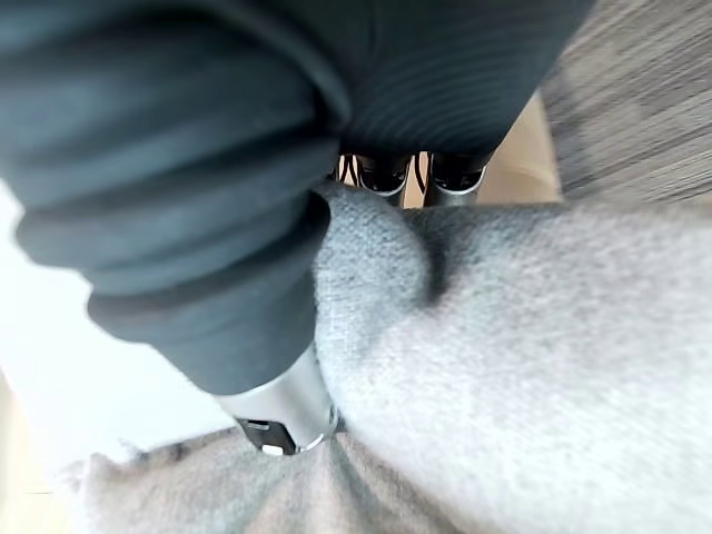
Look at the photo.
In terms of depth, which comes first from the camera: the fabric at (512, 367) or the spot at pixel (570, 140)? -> fabric at (512, 367)
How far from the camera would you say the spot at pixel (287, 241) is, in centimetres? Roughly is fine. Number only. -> 6
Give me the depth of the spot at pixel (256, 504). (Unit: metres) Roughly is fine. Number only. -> 0.09
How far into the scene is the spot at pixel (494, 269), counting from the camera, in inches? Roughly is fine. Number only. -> 3
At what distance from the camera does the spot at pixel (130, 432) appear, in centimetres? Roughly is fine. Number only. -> 10
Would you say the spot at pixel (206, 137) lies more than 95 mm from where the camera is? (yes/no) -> no
